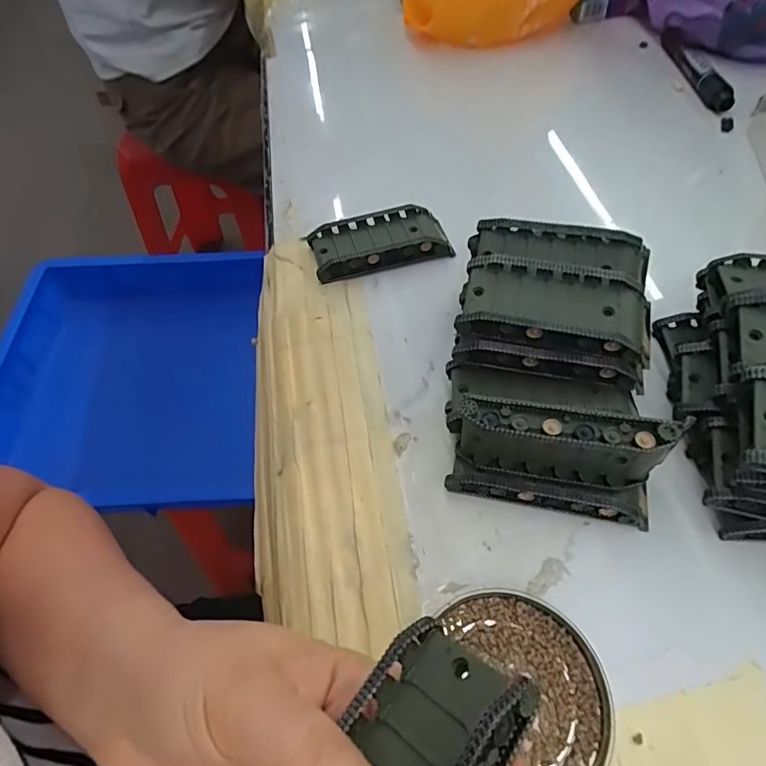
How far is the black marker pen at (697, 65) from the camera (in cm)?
48.5
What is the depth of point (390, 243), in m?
0.35
